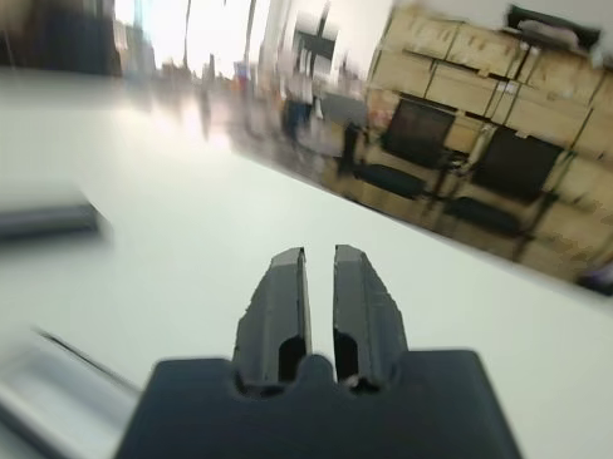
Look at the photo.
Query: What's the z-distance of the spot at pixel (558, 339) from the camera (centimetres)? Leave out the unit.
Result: 40.7
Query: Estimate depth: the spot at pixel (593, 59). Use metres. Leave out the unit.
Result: 2.288
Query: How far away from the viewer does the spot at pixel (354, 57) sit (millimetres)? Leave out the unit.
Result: 3557
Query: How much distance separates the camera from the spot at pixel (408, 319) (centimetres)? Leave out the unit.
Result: 38.1
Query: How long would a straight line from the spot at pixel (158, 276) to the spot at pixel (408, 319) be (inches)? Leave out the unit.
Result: 10.0
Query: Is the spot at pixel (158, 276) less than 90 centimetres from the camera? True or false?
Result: true
